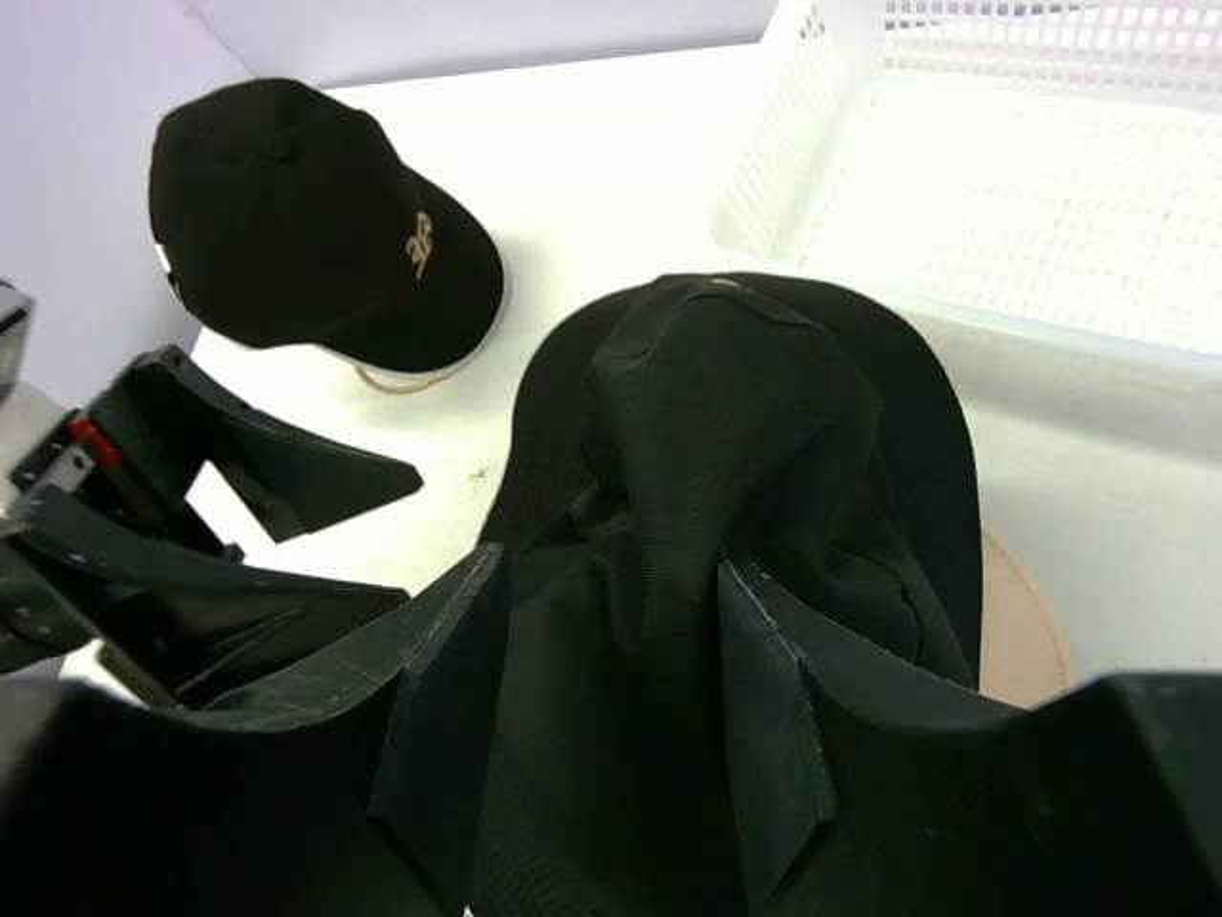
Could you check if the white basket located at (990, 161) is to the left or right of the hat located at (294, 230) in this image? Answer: right
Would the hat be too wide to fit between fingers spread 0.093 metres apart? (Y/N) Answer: Y
